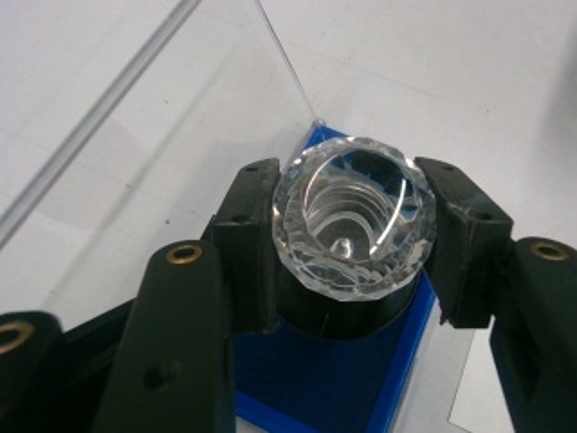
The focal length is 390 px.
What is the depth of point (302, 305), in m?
0.109
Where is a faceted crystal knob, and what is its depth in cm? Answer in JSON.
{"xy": [354, 199], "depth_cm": 10.4}
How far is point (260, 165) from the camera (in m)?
0.108
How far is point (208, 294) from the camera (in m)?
0.066
